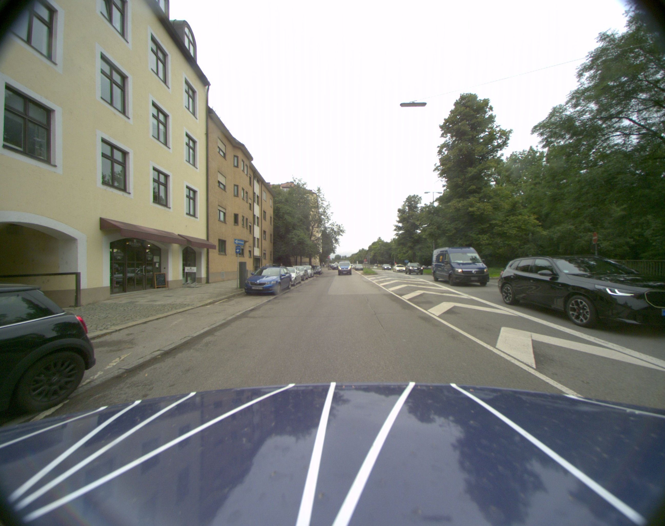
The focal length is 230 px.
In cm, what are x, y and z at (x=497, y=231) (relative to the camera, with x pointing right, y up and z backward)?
(1634, 337, -2335)

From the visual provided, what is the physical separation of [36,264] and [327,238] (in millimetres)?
37619

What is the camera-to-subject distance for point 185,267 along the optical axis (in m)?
15.1

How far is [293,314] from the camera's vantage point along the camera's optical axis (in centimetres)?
801

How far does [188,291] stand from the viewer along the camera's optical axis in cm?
1343

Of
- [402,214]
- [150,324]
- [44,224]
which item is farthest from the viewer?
[402,214]

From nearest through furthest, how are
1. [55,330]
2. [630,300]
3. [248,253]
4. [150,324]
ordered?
[55,330] < [630,300] < [150,324] < [248,253]

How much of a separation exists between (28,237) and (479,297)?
17761 millimetres

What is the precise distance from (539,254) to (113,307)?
210ft

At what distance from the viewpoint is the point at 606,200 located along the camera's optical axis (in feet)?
32.4

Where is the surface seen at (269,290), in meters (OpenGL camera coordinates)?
(-3.21, -1.25, -11.59)

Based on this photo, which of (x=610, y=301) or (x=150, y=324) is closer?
(x=610, y=301)

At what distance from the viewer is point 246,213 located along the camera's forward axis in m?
23.9

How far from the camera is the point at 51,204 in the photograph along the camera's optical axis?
754 cm

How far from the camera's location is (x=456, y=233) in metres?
26.9

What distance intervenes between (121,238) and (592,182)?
63.8 ft

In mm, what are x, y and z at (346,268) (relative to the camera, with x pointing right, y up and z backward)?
(1826, -336, -32988)

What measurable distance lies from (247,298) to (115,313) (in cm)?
478

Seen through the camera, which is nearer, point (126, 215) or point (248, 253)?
point (126, 215)

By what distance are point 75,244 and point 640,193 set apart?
22317 mm

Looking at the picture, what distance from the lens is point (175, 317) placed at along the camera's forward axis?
750 cm

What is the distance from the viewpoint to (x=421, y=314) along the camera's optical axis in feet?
24.7

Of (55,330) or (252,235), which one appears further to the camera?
(252,235)
